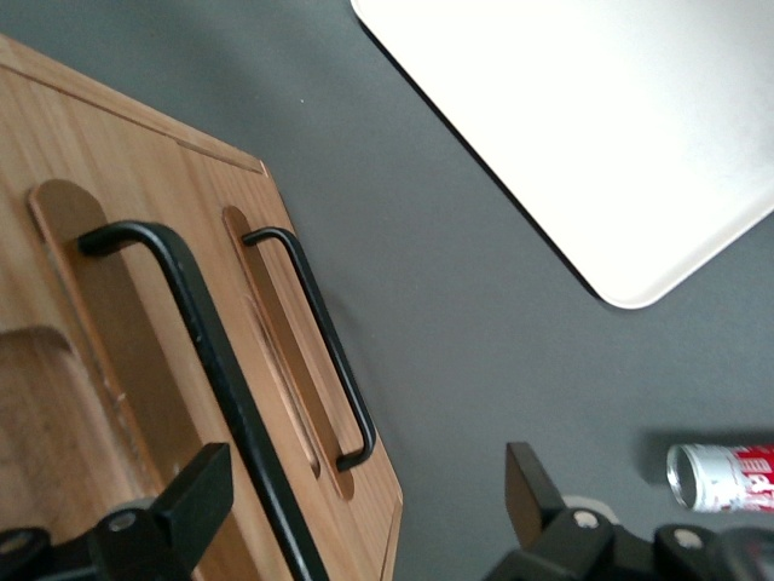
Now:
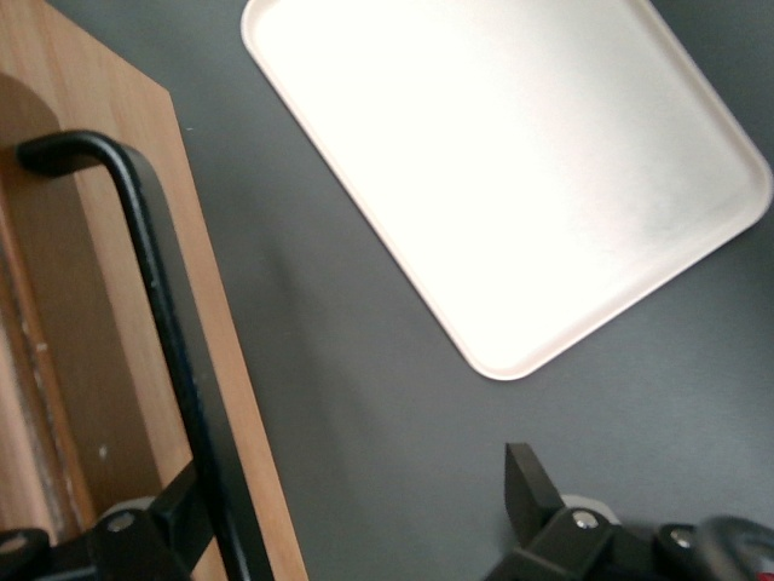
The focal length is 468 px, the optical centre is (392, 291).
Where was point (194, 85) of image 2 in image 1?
[301, 53]
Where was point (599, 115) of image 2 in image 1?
[711, 41]
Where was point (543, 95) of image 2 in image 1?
[653, 27]
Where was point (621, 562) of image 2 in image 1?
on the gripper
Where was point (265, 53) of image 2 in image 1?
[371, 14]
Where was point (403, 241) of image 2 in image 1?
[523, 186]
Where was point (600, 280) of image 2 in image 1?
[719, 204]
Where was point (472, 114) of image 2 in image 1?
[583, 54]
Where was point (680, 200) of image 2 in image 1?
out of view
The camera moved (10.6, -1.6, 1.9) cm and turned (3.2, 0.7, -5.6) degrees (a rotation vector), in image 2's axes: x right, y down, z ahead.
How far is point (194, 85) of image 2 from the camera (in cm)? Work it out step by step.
Match in image 1: (301, 53)
Lens distortion: small
Without the rotation = (301, 53) rotated by (-3.2, -0.7, 5.6) degrees = (319, 77)
Shift in x = 319 - 194 = 125 px
Pixels from centre = 319 - 392 = -73 px
Depth = (focal length * move right - pixels from centre * move ahead) / shift = (468 * 10.6 - (-73) * 1.9) / 125 = (4960.8 - (-138.7)) / 125 = 5099.5 / 125 = 40.8 cm
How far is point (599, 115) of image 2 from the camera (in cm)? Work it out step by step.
Match in image 1: (711, 41)
Lens distortion: small
Without the rotation = (711, 41) rotated by (-3.2, -0.7, 5.6) degrees = (715, 106)
Shift in x = 715 - 599 = 116 px
Pixels from centre = 715 - 392 = 323 px
Depth = (focal length * move right - pixels from centre * move ahead) / shift = (468 * 10.6 - 323 * 1.9) / 116 = (4960.8 - 613.7) / 116 = 4347.1 / 116 = 37.5 cm
